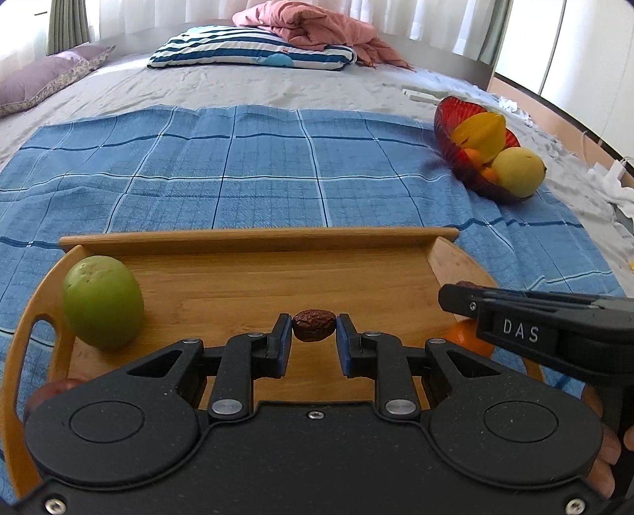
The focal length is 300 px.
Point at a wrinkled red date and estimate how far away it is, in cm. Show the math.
Pixel: (314, 325)
Edge pixels: (314, 309), (314, 342)
Size in the image = 342 - 309 = 33 px
Actual size ≈ 1.7 cm
Depth = focal length * actual size / size in the image = 300 * 1.7 / 33 = 15.5 cm
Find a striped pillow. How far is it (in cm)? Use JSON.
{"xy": [246, 54], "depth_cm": 76.5}
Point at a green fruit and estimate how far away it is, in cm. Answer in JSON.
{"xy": [102, 300], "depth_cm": 13.4}
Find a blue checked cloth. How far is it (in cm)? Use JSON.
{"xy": [258, 170], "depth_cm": 33.0}
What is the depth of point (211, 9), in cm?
98.5
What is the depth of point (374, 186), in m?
0.345
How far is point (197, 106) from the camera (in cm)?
49.3
